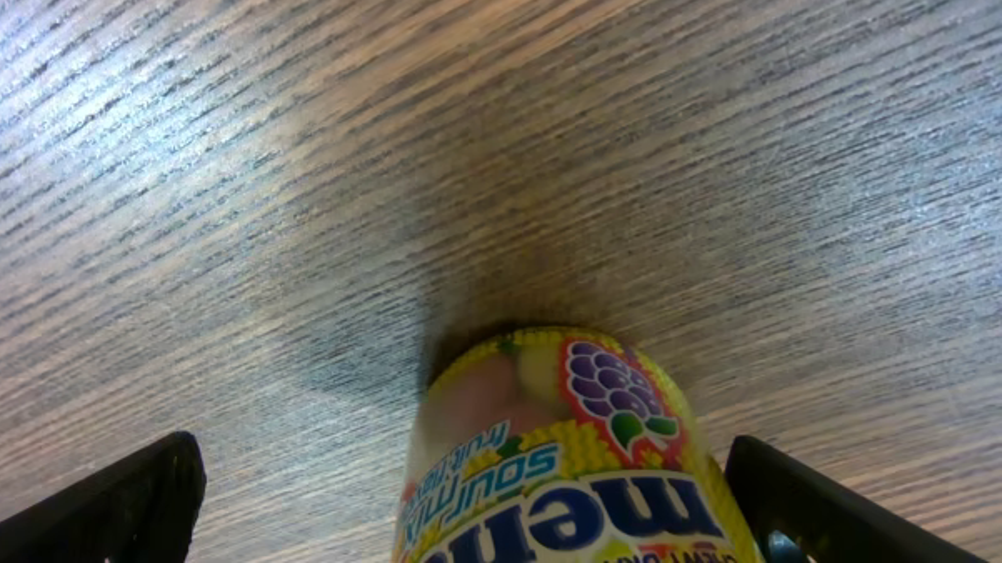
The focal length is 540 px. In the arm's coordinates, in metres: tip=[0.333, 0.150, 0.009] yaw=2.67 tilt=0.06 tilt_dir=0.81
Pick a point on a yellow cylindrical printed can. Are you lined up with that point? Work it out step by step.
Yellow cylindrical printed can: at (562, 472)
Spot straight below the gripper: (465, 377)
Gap right in the image ≈ 0.014 m
Gap up in the image ≈ 0.014 m (measured parallel to the ground, though from here the point appears below the landing spot)
Image right, in the arm's axes = (cos(yaw), sin(yaw)) = (cos(2.67), sin(2.67)) = (-0.891, 0.454)
Image up, in the arm's axes = (-sin(yaw), cos(yaw)) = (-0.454, -0.891)
Move = gap right · image right + gap up · image up = 0.014 · (-0.891, 0.454) + 0.014 · (-0.454, -0.891) = (-0.019, -0.006) m
Goal = tip + move = (0.333, 0.150) + (-0.019, -0.006) = (0.314, 0.144) m
Length of the move = √((-0.019)² + (-0.006)²) = 0.01992 m
Lined up (within 0.02 m)? 0.01992 < 0.02, so yes
